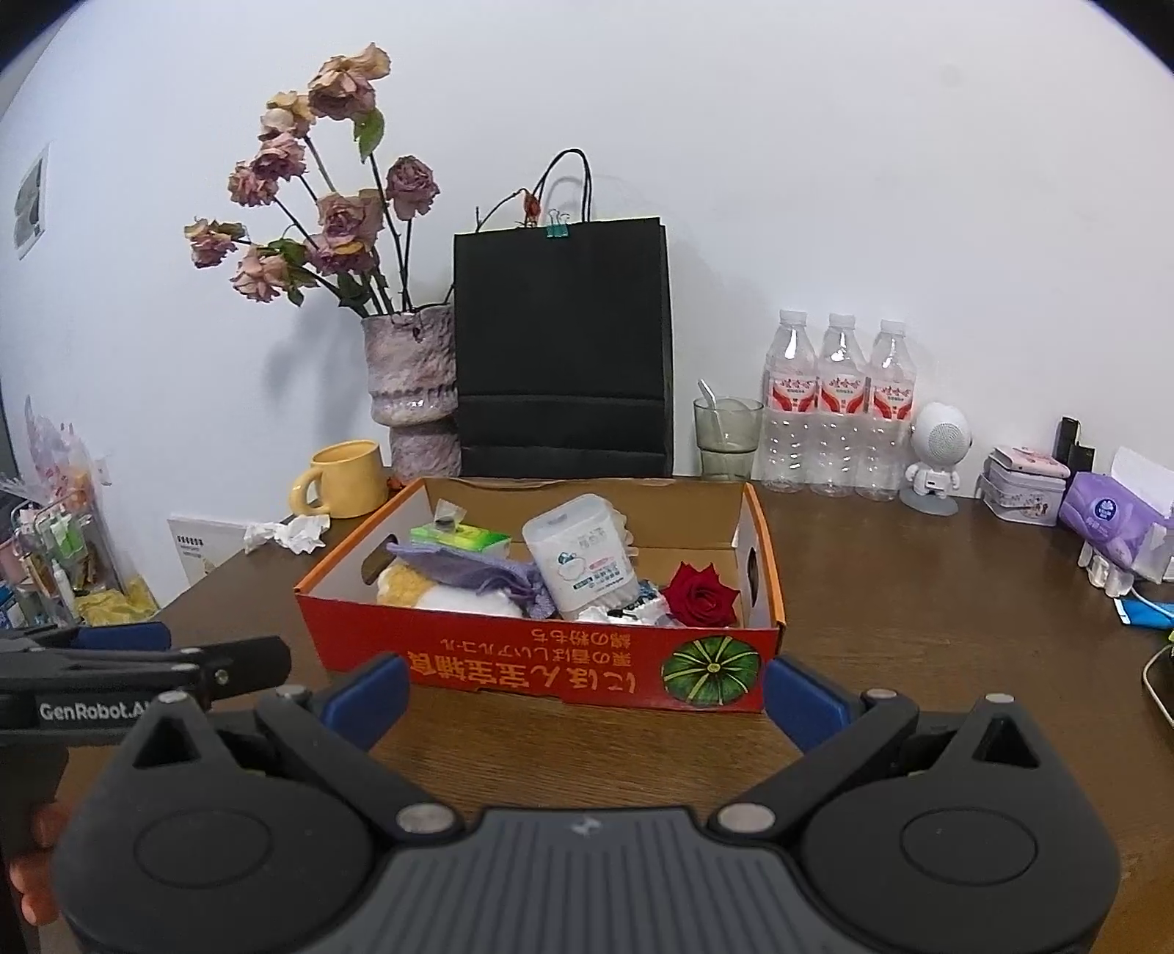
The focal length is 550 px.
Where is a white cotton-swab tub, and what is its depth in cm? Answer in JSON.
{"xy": [584, 555], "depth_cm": 39.1}
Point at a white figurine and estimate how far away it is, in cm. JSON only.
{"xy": [936, 456], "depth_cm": 56.3}
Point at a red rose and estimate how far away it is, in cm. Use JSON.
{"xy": [701, 595], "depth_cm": 38.2}
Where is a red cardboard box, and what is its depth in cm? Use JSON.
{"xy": [544, 665], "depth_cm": 33.1}
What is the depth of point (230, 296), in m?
0.795
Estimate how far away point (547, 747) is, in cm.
31.4
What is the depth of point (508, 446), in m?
0.652
